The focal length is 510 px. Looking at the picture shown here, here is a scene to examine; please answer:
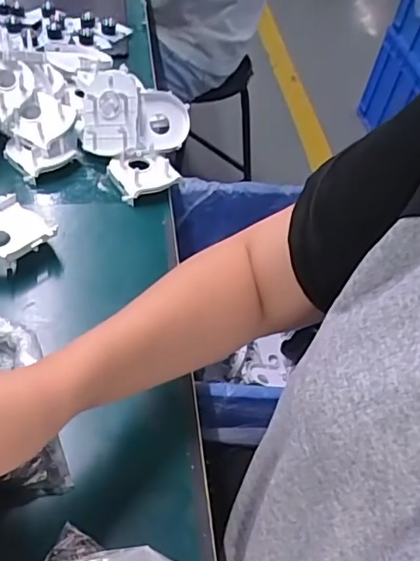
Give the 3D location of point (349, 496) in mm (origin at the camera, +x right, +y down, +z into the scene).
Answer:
(71, 110, 257)

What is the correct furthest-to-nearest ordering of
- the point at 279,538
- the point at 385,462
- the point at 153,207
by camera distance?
the point at 153,207 → the point at 279,538 → the point at 385,462

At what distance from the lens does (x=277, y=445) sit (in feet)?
1.00

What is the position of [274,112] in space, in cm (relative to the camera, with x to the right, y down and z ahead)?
(15.3, -42.0, 151.4)

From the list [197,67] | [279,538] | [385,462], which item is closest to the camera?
[385,462]

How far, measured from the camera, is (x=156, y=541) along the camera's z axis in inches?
12.61

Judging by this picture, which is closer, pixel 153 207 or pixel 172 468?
pixel 172 468

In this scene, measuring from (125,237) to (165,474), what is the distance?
0.847 feet

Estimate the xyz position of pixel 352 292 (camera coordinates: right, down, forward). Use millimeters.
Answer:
(77, 9, 305)

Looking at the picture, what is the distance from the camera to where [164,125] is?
62.5 centimetres

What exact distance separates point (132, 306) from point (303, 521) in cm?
17.3

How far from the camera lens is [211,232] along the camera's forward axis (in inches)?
34.95

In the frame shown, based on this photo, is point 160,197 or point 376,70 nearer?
point 160,197

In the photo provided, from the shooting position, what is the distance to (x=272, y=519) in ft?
0.98

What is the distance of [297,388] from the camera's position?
295 millimetres

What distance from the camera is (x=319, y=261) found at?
0.35 m

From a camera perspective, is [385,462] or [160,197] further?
[160,197]

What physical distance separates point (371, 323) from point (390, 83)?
1.65m

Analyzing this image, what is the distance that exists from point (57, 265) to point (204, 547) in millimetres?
300

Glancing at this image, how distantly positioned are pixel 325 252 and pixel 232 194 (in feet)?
1.79

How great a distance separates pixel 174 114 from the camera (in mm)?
621

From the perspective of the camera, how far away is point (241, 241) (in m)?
0.40
